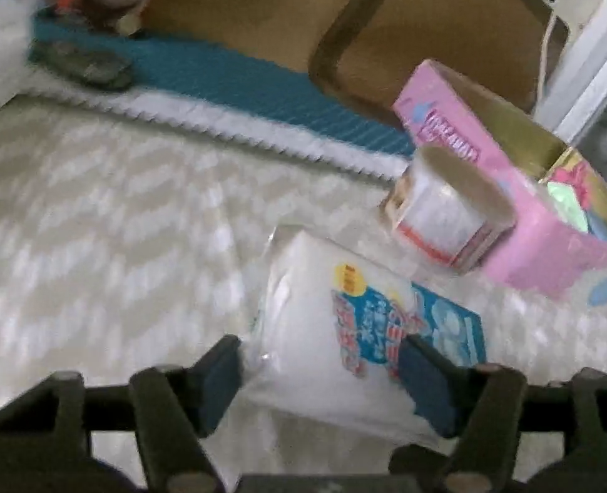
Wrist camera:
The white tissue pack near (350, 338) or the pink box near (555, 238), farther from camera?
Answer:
pink box
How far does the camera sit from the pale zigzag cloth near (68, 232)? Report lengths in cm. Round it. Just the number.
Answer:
18
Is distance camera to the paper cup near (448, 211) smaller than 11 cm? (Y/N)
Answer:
N
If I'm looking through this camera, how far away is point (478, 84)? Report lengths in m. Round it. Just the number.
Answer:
0.54
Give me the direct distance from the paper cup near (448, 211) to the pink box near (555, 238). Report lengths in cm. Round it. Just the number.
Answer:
10
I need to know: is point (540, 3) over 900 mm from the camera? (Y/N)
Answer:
N
